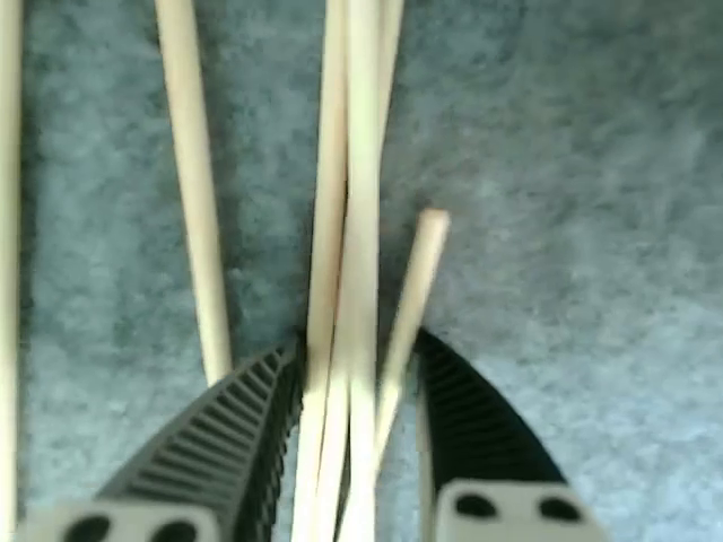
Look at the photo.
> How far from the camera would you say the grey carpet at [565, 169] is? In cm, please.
11.5 cm
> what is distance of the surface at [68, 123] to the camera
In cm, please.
11.0 cm
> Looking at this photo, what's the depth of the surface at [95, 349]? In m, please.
0.130 m
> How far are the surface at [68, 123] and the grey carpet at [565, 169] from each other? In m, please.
0.109 m
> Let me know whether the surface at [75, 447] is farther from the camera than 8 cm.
yes
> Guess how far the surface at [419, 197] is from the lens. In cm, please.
11.5 cm
